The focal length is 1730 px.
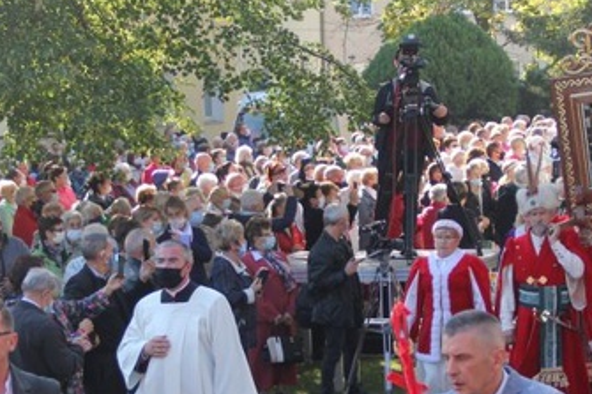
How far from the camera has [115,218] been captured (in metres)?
16.0

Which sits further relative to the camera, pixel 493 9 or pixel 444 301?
pixel 493 9

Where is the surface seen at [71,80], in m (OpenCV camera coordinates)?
(-1.99, -1.03, 15.30)

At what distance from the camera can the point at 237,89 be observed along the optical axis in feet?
59.9

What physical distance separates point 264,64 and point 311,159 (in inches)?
185

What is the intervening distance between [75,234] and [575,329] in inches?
171

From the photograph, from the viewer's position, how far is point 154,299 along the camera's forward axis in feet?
34.5

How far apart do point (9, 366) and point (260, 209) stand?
1058cm

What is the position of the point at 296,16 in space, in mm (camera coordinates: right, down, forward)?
(0, -1997, 19181)

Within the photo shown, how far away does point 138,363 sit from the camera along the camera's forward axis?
411 inches

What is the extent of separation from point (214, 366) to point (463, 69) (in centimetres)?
2715

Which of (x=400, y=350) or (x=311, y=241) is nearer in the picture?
(x=400, y=350)

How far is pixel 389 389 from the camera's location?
51.6 feet

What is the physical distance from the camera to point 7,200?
19.1 m

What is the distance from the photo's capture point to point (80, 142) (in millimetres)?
16849

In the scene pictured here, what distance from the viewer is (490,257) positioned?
1819 centimetres

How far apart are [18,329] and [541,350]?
489 cm

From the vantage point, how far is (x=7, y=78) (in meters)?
14.6

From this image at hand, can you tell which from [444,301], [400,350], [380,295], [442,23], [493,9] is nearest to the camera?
[400,350]

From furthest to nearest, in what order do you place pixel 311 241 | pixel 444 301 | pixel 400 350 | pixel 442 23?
pixel 442 23 > pixel 311 241 > pixel 444 301 > pixel 400 350

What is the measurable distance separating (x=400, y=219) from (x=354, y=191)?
308cm

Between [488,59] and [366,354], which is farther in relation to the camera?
[488,59]

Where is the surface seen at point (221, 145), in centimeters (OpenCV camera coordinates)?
(-153, -106, 3560)
